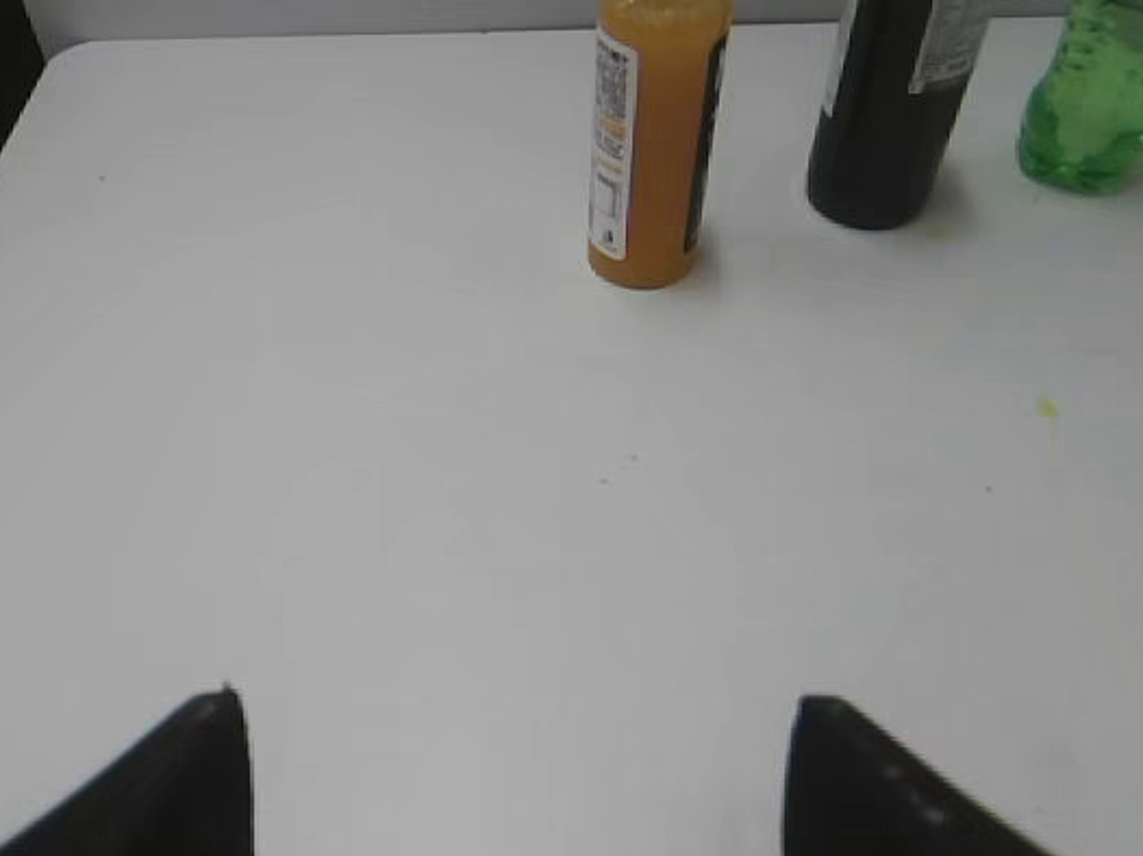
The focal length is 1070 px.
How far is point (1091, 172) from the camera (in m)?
0.525
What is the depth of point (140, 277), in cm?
51.3
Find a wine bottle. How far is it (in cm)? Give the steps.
Pixel: (892, 111)
Endpoints: (827, 93), (954, 122)
Span in pixels = sqrt((954 - 827)^2 + (122 - 93)^2) = 130 px
Real span: about 5.9 cm
Depth = focal length * real span / span in pixels = 1070 * 5.9 / 130 = 48.6 cm
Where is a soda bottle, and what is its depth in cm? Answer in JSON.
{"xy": [1100, 98], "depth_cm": 50.0}
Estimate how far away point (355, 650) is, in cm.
37.8
